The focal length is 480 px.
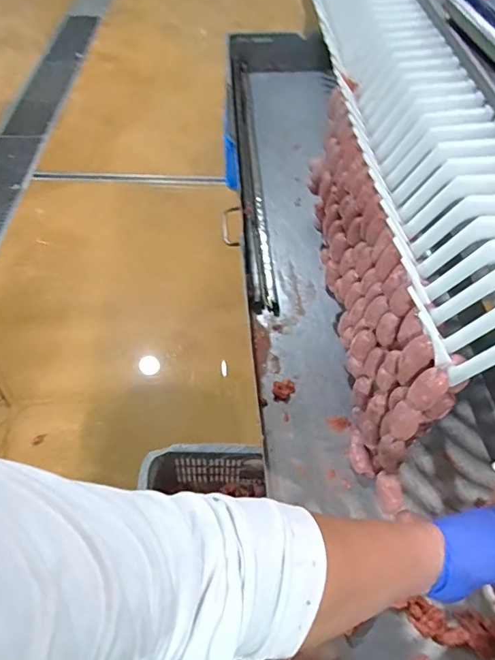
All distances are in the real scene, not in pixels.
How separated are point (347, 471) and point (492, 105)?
1.928 ft

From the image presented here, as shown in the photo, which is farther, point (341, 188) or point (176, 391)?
point (176, 391)

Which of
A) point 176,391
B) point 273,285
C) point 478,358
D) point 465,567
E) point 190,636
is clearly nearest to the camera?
point 190,636

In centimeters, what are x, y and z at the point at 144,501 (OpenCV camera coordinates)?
(-6.5, 10.6, 29.7)

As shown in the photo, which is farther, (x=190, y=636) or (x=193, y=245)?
(x=193, y=245)

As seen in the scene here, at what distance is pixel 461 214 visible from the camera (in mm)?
594

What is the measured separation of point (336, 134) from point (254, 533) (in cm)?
77.1

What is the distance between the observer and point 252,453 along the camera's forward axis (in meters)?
0.913

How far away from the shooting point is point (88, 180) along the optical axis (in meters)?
2.220

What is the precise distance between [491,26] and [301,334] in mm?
574

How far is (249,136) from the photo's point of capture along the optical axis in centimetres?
129.8

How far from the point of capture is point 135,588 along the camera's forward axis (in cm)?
24.4

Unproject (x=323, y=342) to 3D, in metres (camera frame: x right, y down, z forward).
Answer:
(0.142, 0.022, 0.925)

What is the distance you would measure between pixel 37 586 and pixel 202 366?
4.819ft

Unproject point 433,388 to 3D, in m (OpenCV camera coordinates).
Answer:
(0.204, 0.064, 0.545)

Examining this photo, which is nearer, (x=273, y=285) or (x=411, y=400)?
(x=411, y=400)

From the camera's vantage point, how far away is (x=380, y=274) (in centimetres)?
68.4

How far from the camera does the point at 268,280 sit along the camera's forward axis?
0.998m

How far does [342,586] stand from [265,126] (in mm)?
1229

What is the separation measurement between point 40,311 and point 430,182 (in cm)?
144.3

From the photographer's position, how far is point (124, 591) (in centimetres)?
23.7

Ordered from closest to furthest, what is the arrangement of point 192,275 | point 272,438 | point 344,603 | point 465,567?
point 344,603 → point 465,567 → point 272,438 → point 192,275

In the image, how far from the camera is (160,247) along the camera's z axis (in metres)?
2.032
